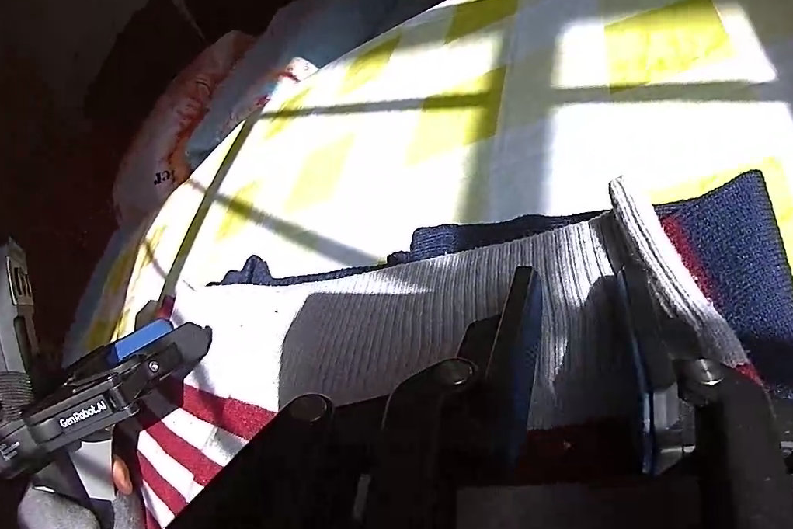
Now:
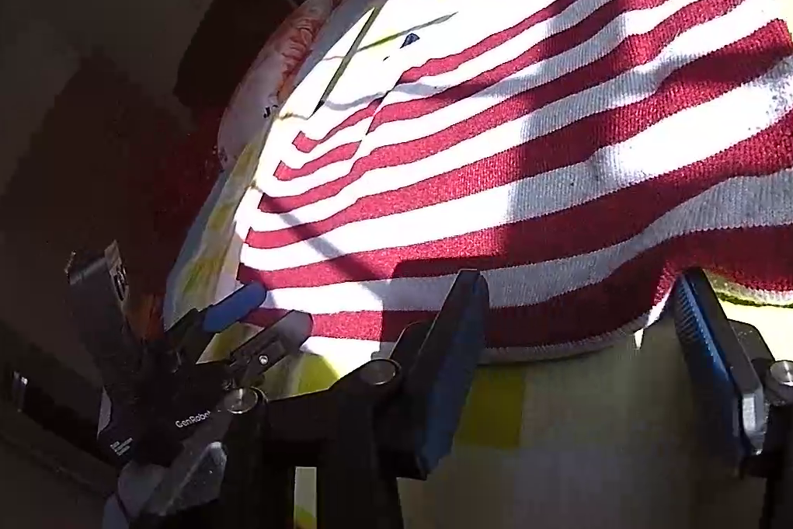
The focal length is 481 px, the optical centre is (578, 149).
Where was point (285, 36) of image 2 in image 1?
[183, 91]
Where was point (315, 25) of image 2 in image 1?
[214, 80]
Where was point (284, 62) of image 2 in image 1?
[179, 121]
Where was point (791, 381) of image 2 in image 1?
on the gripper
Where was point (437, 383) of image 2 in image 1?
on the gripper
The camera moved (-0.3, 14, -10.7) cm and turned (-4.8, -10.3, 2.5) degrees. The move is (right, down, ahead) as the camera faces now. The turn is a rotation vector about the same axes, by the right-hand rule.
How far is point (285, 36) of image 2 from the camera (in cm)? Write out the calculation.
Same point in image 1: (183, 91)
Lens distortion: too large to triangulate
Estimated depth ~ 127.7 cm
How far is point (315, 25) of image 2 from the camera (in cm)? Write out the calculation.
Same point in image 1: (214, 80)
Lens distortion: too large to triangulate
Estimated depth ~ 132.3 cm
